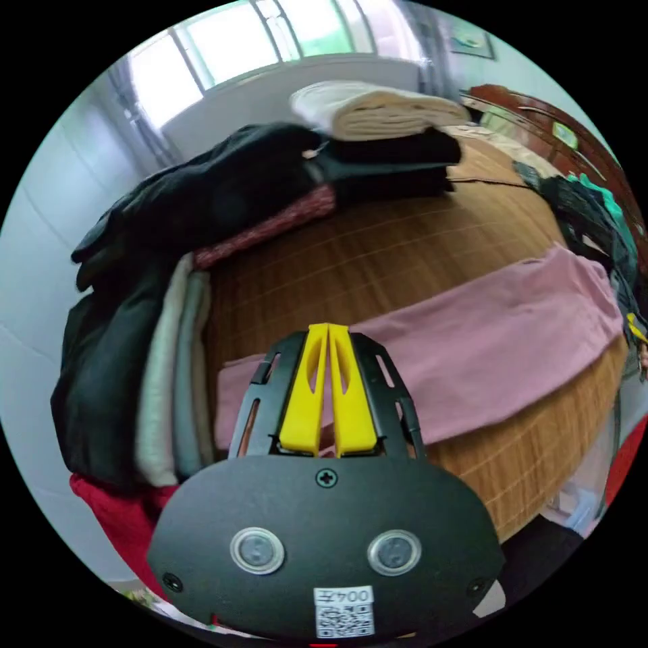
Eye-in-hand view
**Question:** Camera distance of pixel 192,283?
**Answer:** About 0.384 m from the camera.

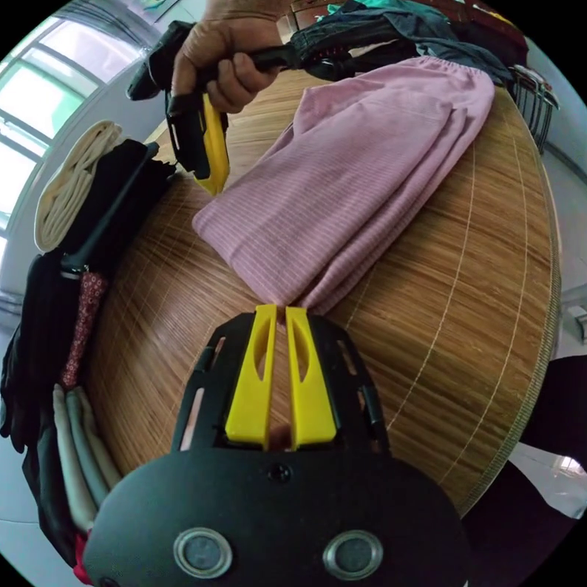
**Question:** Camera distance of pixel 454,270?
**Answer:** About 0.185 m from the camera.

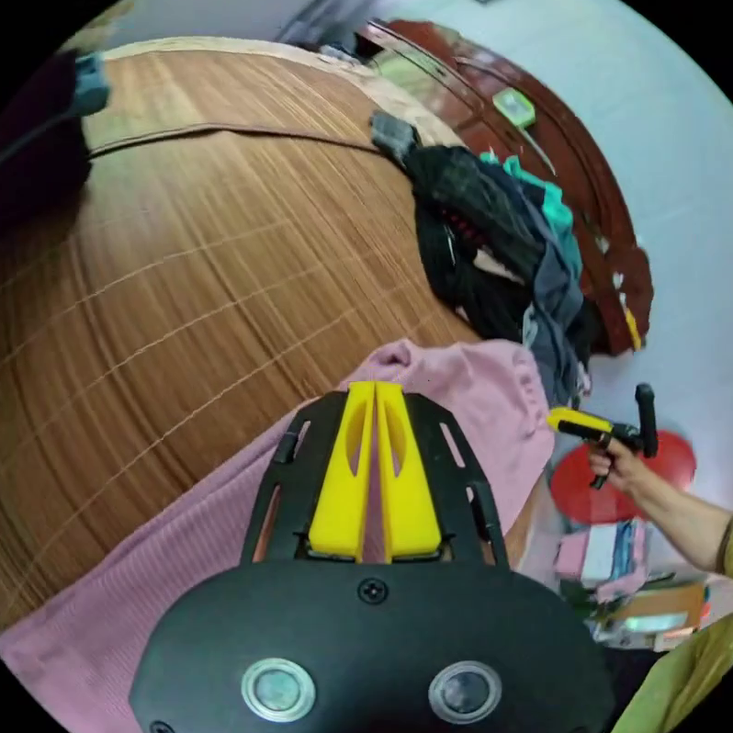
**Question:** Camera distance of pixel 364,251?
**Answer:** About 0.388 m from the camera.

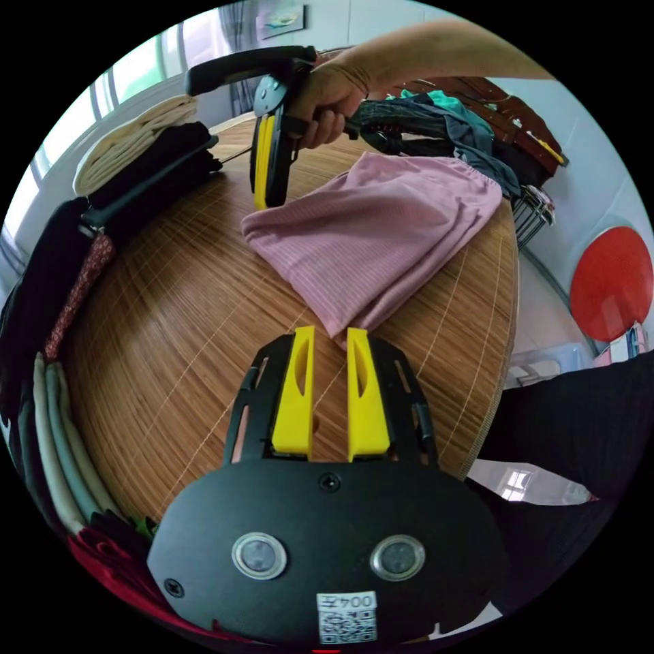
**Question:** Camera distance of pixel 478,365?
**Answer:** About 0.230 m from the camera.

